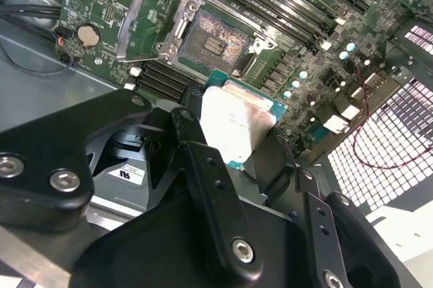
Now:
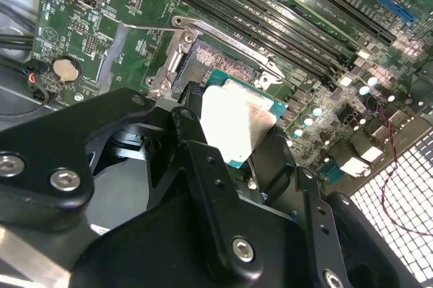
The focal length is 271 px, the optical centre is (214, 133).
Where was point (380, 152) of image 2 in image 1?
[358, 111]
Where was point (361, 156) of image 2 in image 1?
[342, 114]
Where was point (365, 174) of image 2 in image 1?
[345, 131]
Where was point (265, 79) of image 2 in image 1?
[258, 45]
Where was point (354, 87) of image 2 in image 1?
[335, 53]
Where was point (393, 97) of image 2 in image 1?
[368, 61]
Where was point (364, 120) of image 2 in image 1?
[344, 82]
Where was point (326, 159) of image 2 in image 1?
[312, 119]
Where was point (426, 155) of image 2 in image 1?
[393, 109]
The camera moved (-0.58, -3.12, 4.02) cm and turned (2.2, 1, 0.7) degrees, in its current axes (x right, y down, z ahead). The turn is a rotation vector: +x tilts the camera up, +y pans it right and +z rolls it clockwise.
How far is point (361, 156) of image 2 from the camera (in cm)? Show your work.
Same point in image 1: (342, 114)
Lens distortion: small
Without the rotation = (342, 114) rotated by (-2.2, -1, -0.7) degrees = (336, 123)
Parallax in y = 123 - 156 = -33 px
Pixels from centre = 123 - 133 = -10 px
Depth = (focal length * move down - pixels from centre * move ahead) / parallax = (271 * (-3.12) - (-10) * 4.02) / (-33) = (-845.52 - (-40.2)) / (-33) = -805.32 / (-33) = 24.4 cm
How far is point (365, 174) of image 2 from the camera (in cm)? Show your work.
Same point in image 1: (345, 131)
Lens distortion: small
Without the rotation = (345, 131) rotated by (-2.2, -1, -0.7) degrees = (339, 140)
Parallax in y = 140 - 174 = -34 px
Pixels from centre = 140 - 133 = 7 px
Depth = (focal length * move down - pixels from centre * move ahead) / parallax = (271 * (-3.12) - 7 * 4.02) / (-34) = (-845.52 - 28.14) / (-34) = -873.66 / (-34) = 25.7 cm
